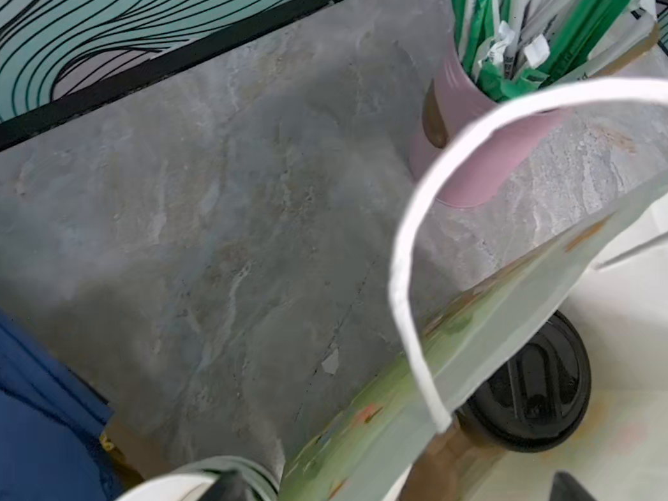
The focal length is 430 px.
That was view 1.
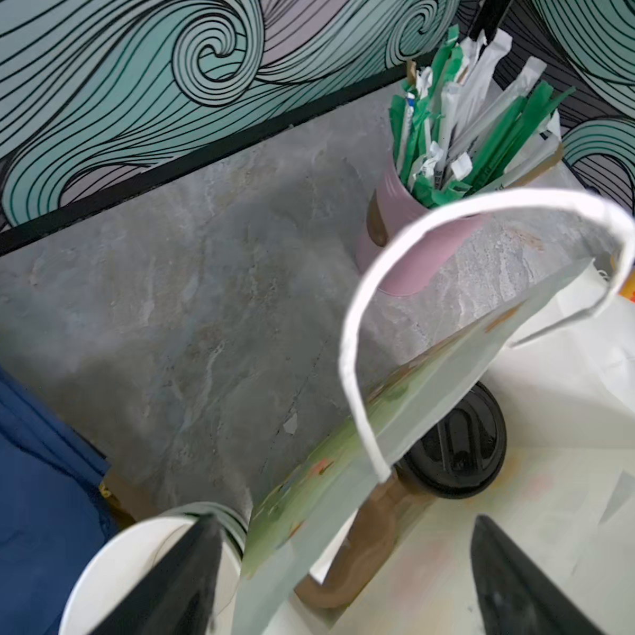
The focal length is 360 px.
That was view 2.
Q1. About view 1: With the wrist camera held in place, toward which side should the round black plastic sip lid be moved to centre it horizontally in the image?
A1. Left

